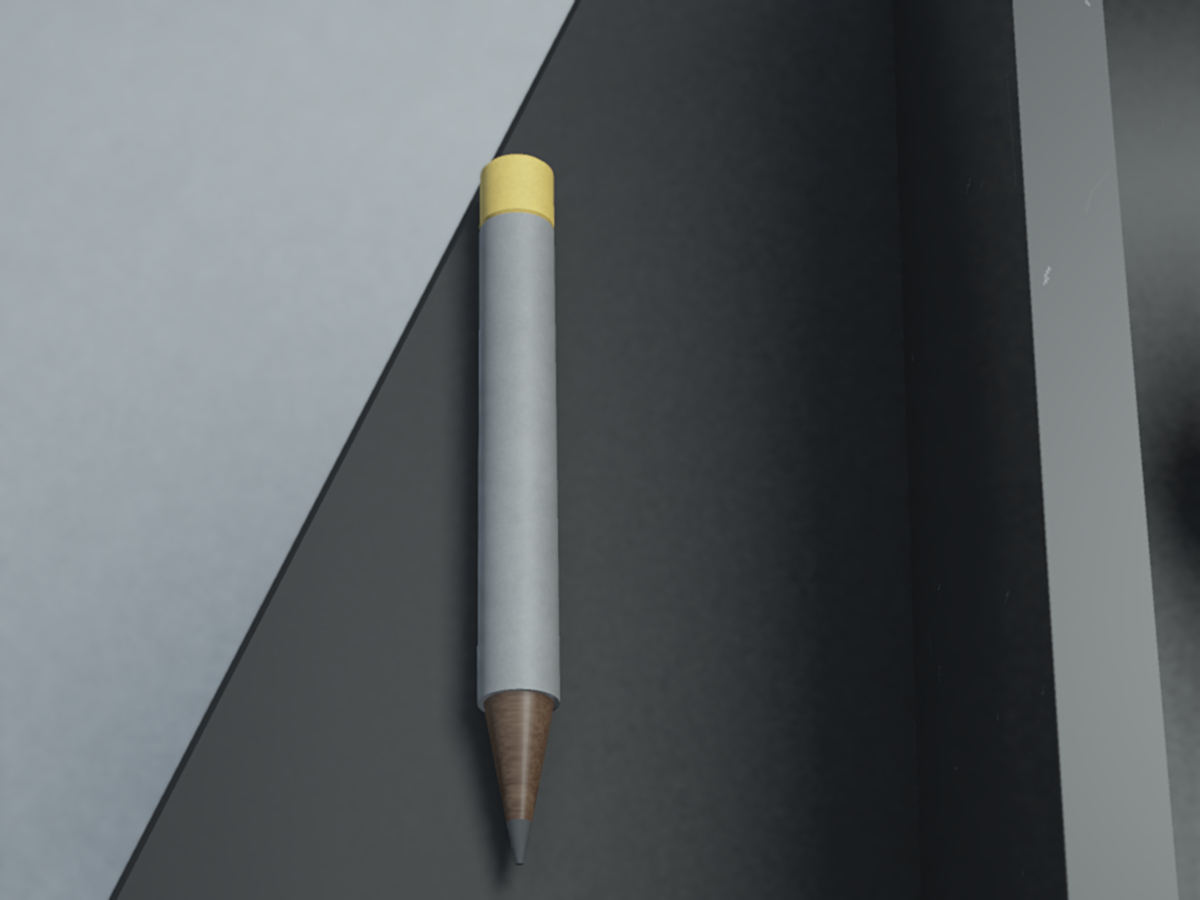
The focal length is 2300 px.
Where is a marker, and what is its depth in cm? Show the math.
Location: (517, 480)
Endpoints: (478, 509), (557, 509)
Size in pixels = 557 − 478 = 79 px
Real size ≈ 1.5 cm
Depth = focal length × real size / size in pixels = 2300 × 1.5 / 79 = 43.7 cm
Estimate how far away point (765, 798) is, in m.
0.421
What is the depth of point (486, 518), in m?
0.432
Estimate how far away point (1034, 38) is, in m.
0.352
